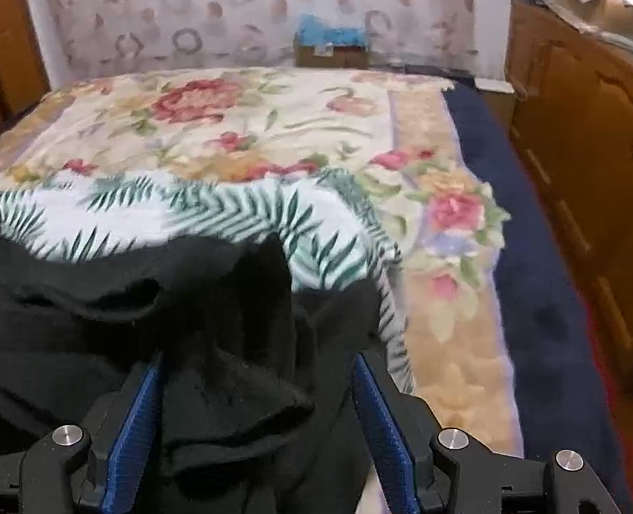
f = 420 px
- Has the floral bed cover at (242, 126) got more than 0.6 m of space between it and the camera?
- yes
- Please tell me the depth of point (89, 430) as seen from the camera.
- 0.074 m
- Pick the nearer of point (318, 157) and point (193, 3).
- point (318, 157)
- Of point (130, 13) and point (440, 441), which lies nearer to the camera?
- point (440, 441)
